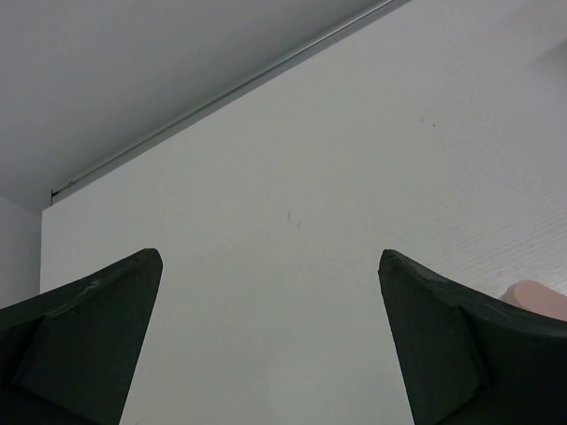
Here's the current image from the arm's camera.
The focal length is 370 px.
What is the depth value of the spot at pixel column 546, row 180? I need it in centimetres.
Looks like 32.4 cm.

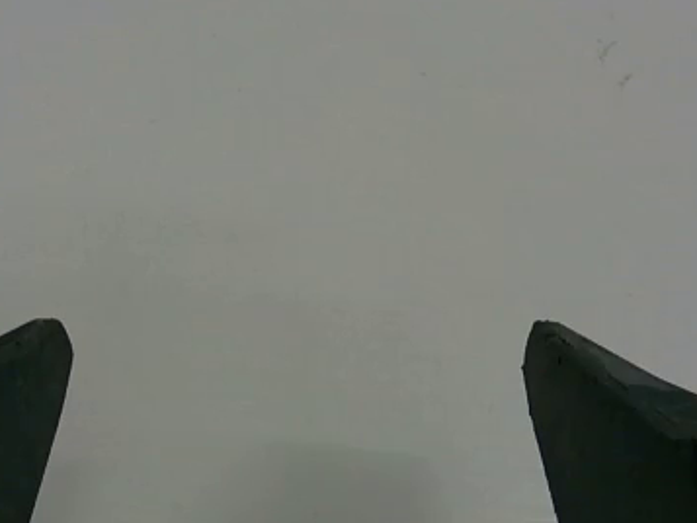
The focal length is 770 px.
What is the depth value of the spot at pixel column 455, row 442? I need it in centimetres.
Looks like 22.2 cm.

